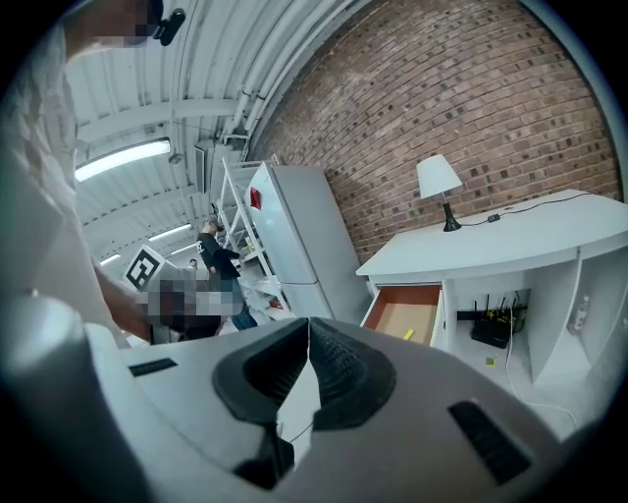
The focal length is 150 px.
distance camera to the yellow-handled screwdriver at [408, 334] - 48.2 cm
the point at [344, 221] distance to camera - 135.2 cm
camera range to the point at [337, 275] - 109.8 cm
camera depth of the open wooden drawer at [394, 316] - 60.6 cm
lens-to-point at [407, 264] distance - 51.6 cm
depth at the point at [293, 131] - 136.1 cm
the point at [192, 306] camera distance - 16.4 cm
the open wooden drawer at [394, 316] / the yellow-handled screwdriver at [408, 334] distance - 12.6 cm
